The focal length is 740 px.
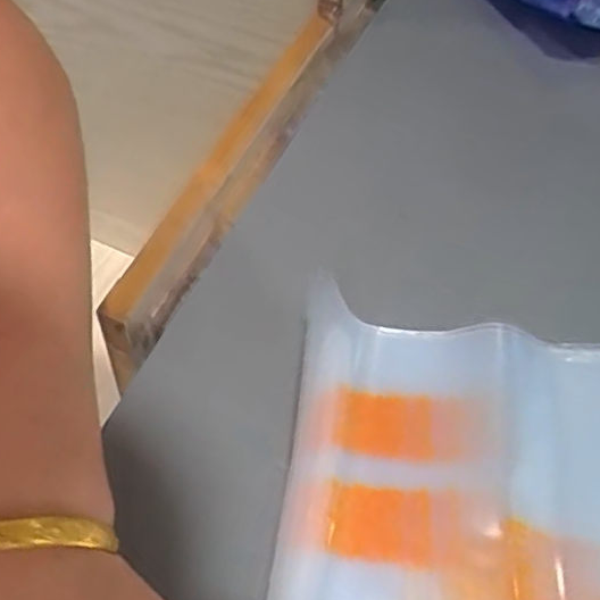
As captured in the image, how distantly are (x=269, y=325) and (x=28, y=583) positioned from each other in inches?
6.42

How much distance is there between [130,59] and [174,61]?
0.043 m

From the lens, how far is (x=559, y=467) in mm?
336

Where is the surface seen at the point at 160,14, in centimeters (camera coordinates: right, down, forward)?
(-11.4, -23.1, 59.7)

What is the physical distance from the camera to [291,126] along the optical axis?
42.6 cm

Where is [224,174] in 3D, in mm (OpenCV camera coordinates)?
(-40, -66, 387)

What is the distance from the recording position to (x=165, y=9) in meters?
0.593

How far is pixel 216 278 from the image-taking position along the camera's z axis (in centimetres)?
34.6

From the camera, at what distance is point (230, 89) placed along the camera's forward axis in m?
0.630

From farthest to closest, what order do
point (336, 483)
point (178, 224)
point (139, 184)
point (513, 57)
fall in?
1. point (139, 184)
2. point (513, 57)
3. point (178, 224)
4. point (336, 483)

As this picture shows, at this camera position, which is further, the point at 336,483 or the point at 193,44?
the point at 193,44

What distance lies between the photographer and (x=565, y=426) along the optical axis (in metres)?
0.331

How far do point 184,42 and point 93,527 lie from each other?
495mm

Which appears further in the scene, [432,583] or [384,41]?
[384,41]

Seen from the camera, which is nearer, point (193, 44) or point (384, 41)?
point (384, 41)

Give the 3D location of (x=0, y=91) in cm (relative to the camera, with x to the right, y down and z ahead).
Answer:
(-11.5, -8.0, 27.6)

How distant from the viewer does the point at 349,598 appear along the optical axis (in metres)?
0.258

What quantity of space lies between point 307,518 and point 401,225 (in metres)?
0.426

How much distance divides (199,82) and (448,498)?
46.6cm

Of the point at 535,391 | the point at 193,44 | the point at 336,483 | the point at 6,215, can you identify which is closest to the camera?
the point at 6,215

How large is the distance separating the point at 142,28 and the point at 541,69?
0.321 m

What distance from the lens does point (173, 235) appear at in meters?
0.361

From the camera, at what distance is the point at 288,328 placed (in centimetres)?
32.0
